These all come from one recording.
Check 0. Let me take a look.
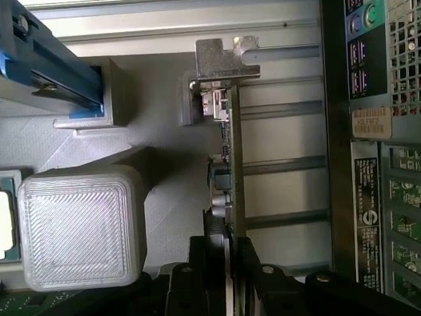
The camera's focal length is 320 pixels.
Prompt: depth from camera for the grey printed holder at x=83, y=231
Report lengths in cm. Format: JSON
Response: {"answer_cm": 7.3}

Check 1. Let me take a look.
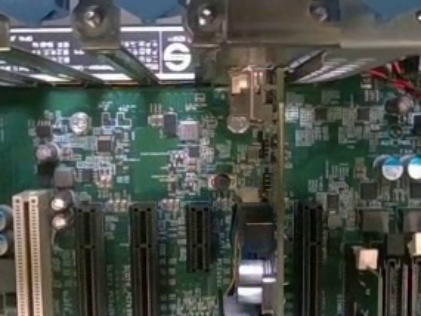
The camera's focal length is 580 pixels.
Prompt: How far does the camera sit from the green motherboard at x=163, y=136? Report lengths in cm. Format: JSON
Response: {"answer_cm": 21.6}

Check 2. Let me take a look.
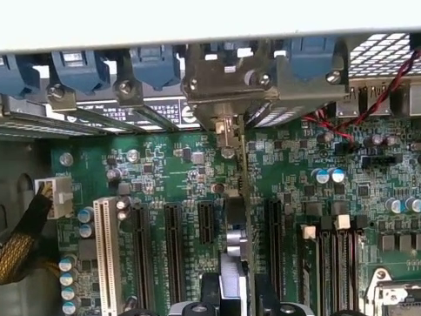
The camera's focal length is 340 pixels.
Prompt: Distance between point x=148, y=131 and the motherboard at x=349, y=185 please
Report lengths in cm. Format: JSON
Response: {"answer_cm": 12.8}

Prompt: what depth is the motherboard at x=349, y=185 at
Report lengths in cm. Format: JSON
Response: {"answer_cm": 21.0}

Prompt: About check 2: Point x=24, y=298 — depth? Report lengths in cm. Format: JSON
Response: {"answer_cm": 18.4}

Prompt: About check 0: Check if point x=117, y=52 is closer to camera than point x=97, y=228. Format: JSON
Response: {"answer": false}

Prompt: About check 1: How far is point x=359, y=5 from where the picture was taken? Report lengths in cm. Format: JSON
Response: {"answer_cm": 10.5}

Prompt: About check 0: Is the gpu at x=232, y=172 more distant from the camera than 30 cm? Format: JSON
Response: {"answer": false}

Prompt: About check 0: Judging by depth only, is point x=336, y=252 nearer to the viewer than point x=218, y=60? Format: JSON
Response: {"answer": false}

